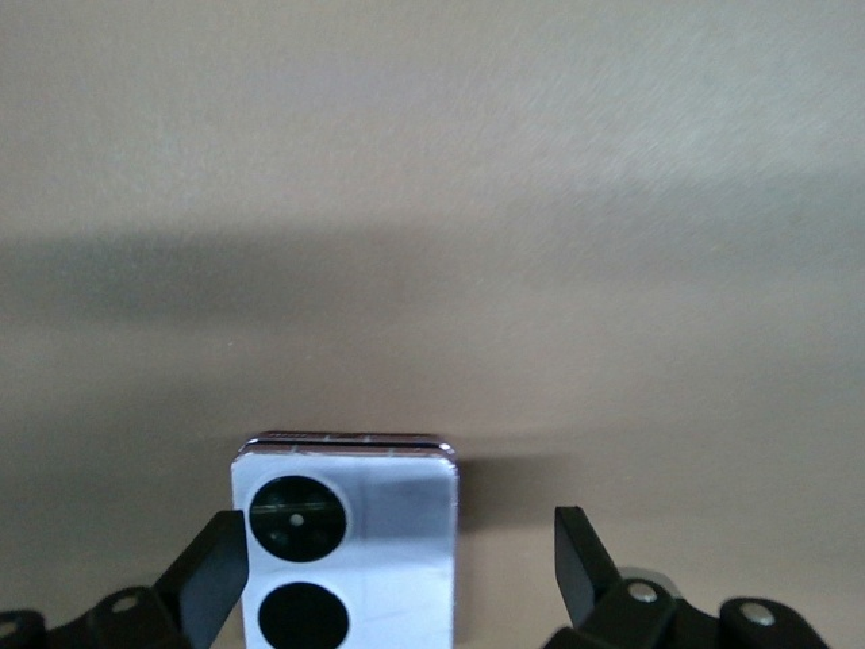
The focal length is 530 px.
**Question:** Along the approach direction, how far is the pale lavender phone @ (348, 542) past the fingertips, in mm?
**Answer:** Roughly 9 millimetres

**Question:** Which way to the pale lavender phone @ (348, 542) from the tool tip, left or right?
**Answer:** Left

